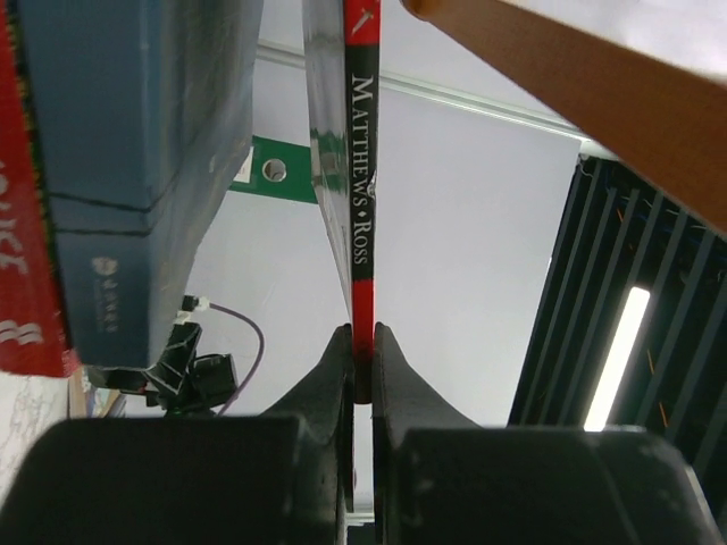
Checking alignment with the blue book seen at (142,82): does the arm go left or right? -> Left.
How far are the fingers' ends from the red book seen at (34,341)? Report lengths in centimetres. No need to be exact. Write numbers in words. -> Nine centimetres.
